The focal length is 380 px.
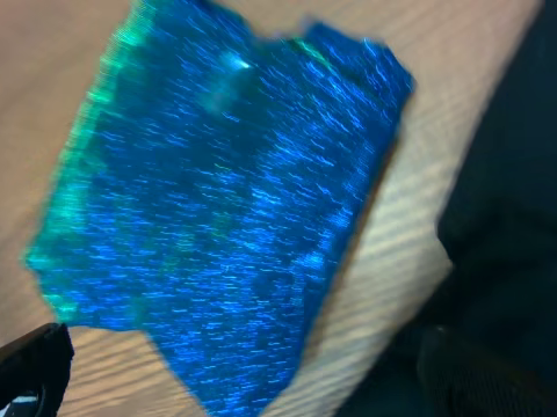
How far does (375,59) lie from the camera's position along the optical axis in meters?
0.200

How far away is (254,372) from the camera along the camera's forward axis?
209mm

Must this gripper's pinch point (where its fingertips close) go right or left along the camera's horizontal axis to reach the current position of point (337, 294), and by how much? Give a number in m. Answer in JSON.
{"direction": "right", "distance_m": 0.042}

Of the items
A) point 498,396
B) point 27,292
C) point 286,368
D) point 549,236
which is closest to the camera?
point 498,396

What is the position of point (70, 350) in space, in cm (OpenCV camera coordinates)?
(-5.4, 3.7, 9.3)

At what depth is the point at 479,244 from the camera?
0.193 metres

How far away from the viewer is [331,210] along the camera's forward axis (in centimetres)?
20.3

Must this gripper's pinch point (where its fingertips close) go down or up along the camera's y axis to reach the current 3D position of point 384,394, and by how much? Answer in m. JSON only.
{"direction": "down", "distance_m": 0.062}

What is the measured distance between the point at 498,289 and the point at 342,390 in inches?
3.83

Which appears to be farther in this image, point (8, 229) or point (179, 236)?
point (8, 229)

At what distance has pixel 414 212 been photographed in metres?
0.209

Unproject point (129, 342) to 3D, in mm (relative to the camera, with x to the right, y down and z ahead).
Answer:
(-105, 94, 255)

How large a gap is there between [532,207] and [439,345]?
0.430 feet

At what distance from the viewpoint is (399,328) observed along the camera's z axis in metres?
0.208

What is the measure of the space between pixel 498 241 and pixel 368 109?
9.0 centimetres

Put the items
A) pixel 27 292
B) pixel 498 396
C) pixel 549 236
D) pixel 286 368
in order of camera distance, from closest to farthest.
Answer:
pixel 498 396, pixel 549 236, pixel 286 368, pixel 27 292

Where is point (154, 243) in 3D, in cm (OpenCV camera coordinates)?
(-7.6, 2.2, 22.7)

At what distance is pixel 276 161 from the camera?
0.206m

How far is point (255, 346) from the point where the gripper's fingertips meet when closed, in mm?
122

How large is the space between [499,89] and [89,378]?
31.6 centimetres

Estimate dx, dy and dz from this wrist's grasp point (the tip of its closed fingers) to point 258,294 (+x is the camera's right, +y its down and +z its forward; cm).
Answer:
(-0.3, 1.3, 11.5)

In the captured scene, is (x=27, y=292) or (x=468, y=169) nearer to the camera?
(x=468, y=169)

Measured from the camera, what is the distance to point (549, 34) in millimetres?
190

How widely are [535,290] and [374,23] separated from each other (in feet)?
0.529

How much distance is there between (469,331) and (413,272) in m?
0.037

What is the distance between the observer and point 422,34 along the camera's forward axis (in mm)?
212

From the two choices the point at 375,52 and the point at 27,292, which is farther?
the point at 27,292
